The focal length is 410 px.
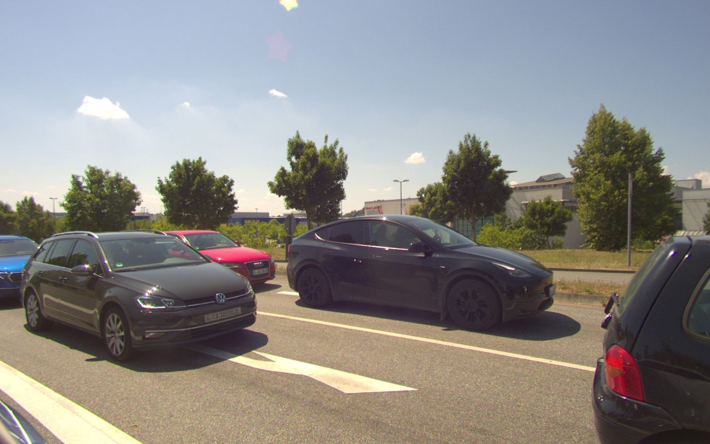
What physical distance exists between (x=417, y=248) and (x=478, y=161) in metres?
23.5

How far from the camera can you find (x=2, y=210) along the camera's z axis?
42344 millimetres

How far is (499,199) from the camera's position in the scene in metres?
29.5

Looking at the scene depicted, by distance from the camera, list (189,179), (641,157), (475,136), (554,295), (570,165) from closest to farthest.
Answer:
(554,295) < (641,157) < (570,165) < (475,136) < (189,179)

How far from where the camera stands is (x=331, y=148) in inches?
1164

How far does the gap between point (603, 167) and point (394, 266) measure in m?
21.9

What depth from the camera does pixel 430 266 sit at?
604 centimetres

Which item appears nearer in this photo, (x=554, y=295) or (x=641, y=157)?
(x=554, y=295)

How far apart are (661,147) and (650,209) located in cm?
339

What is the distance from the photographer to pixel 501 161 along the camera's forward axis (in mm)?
30045

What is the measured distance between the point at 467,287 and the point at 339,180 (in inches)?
959

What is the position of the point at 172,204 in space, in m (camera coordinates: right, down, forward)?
(-17.21, -1.55, 37.90)

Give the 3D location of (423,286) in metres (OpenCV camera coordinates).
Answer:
(0.99, 0.90, 5.89)

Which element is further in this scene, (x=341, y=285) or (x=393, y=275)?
(x=341, y=285)

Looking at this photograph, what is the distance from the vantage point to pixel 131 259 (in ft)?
23.3

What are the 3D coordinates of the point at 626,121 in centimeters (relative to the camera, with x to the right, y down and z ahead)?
(1599, -576, 2457)

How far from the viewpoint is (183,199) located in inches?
1447

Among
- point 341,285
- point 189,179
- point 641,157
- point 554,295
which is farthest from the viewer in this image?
point 189,179

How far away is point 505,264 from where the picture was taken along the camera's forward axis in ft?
18.5

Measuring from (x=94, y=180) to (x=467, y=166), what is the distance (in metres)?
35.5

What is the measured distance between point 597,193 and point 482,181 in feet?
28.2

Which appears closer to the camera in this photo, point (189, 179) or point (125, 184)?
point (189, 179)

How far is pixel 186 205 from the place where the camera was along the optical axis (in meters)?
37.9
